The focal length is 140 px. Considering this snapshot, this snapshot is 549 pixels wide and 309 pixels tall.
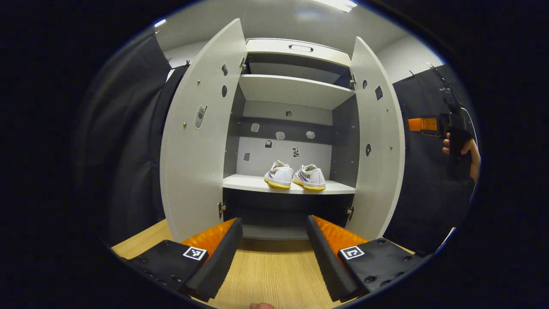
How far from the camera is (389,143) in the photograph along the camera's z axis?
11.05 inches

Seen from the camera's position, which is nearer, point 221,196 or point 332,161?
point 221,196

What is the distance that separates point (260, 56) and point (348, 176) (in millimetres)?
696

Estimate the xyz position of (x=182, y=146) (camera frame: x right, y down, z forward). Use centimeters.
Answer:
(-15.8, -2.2, 19.9)

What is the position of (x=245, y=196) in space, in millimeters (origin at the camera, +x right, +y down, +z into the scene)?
(-146, 228, 680)

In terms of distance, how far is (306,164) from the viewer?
721mm

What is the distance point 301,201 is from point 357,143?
1.484ft

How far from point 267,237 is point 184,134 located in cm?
46.7

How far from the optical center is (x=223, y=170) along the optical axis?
0.43m

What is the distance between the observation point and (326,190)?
0.43 meters

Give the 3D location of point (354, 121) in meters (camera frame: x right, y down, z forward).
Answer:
(0.327, -0.170, 0.474)

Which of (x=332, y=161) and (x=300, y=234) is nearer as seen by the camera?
(x=300, y=234)

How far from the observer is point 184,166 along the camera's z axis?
213mm

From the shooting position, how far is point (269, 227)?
19.98 inches

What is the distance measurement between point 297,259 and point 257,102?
0.85 metres

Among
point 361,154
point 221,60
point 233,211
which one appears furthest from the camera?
point 233,211

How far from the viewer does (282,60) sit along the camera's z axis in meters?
0.46

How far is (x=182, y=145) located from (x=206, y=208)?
21.0cm

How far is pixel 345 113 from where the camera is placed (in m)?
0.54

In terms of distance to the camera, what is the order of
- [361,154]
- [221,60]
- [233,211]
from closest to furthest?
1. [221,60]
2. [361,154]
3. [233,211]

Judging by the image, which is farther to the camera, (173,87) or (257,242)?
(173,87)

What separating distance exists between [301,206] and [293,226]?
0.19m

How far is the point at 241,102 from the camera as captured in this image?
0.59 m
